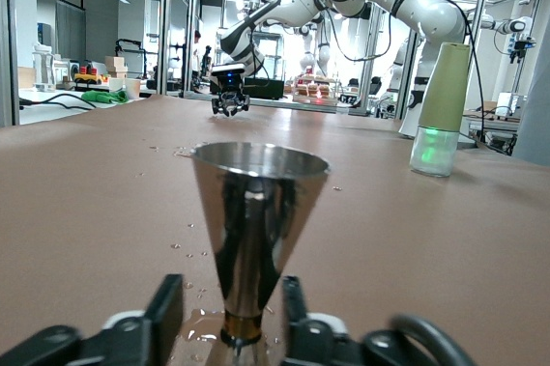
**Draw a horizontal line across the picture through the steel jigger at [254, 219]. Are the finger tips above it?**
no

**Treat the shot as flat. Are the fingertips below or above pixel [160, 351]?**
above

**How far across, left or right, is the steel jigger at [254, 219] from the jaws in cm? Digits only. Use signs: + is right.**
+1.0

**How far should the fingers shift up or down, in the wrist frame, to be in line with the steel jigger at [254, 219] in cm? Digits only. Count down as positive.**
-5.0

